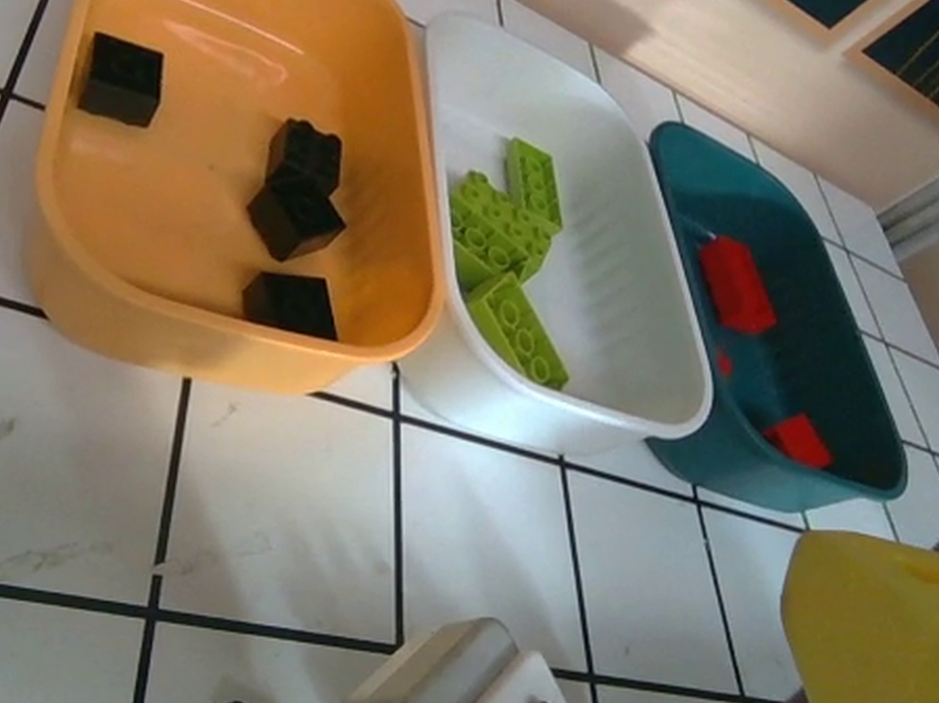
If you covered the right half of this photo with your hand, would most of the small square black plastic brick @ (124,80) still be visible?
yes

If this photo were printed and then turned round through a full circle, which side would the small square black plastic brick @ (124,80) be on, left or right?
left

